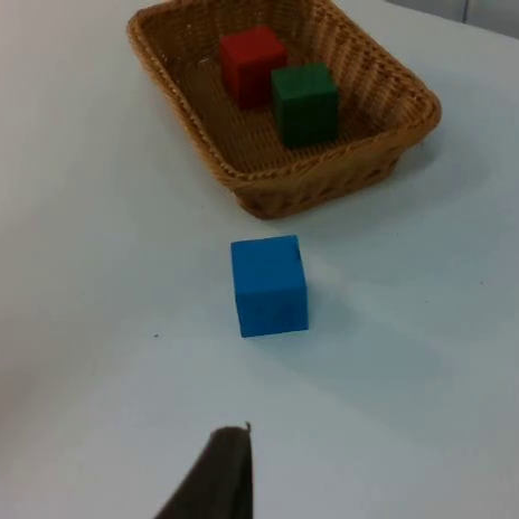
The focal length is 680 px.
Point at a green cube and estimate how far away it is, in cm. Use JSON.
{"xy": [305, 92], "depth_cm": 57.2}
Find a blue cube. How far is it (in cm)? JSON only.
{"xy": [267, 273], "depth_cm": 45.8}
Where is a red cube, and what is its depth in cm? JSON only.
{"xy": [253, 53], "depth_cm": 61.6}
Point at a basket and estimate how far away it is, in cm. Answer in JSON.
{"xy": [389, 111], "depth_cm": 59.4}
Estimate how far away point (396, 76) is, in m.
0.582
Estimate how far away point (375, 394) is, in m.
0.449
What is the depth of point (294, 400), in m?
0.449
